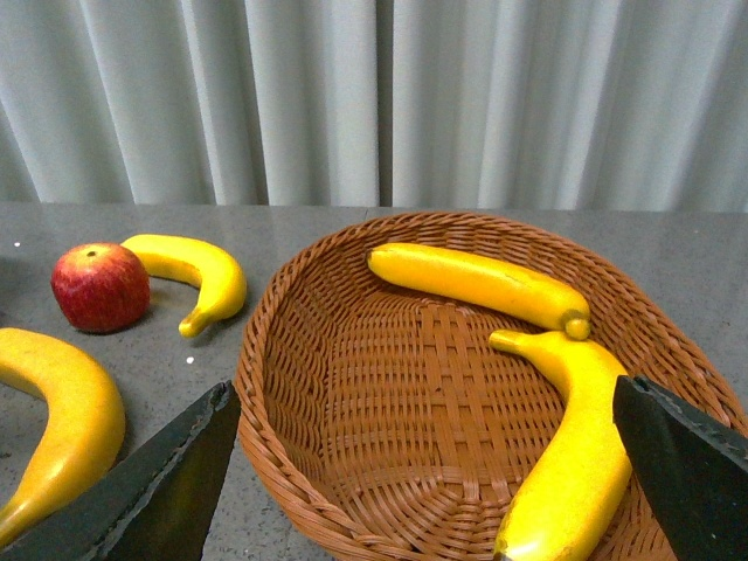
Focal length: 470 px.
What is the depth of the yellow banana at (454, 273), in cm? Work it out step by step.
True span ≈ 17.7 cm
Endpoints: (373, 249), (589, 315)
Apparent span = √((589 - 373)² + (315 - 249)²) = 226 px
Depth = focal length × true span / apparent span = 470 × 17.7 / 226 = 36.8 cm
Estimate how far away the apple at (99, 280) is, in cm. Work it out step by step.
True span ≈ 7.6 cm
Endpoints: (90, 243), (112, 331)
Apparent span = √((112 - 90)² + (331 - 243)²) = 91 px
Depth = focal length × true span / apparent span = 470 × 7.6 / 91 = 39.3 cm
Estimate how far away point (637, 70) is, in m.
0.560
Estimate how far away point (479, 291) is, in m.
0.368
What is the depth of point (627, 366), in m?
0.289
